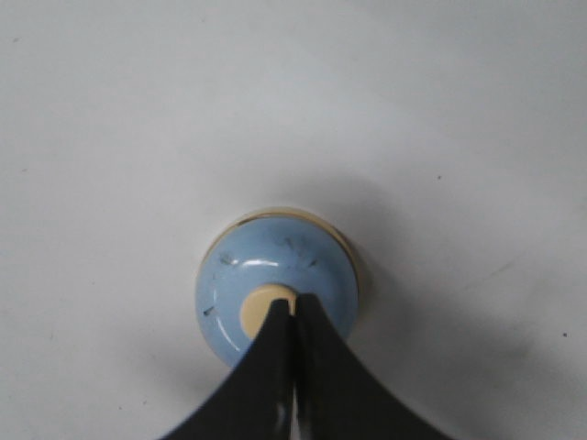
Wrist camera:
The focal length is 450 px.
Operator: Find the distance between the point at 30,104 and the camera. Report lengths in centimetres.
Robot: 18.0cm
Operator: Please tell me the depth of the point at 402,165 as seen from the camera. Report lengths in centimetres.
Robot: 18.0cm
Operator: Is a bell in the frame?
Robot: yep
